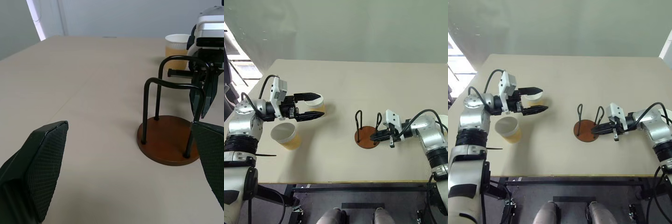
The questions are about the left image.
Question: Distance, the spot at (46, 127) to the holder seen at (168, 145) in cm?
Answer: 21.5 centimetres.

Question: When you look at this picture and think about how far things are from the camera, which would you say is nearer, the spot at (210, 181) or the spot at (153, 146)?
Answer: The spot at (210, 181).

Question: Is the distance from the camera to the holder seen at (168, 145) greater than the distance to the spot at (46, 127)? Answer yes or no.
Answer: Yes.

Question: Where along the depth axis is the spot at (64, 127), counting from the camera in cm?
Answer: 9.7 centimetres.

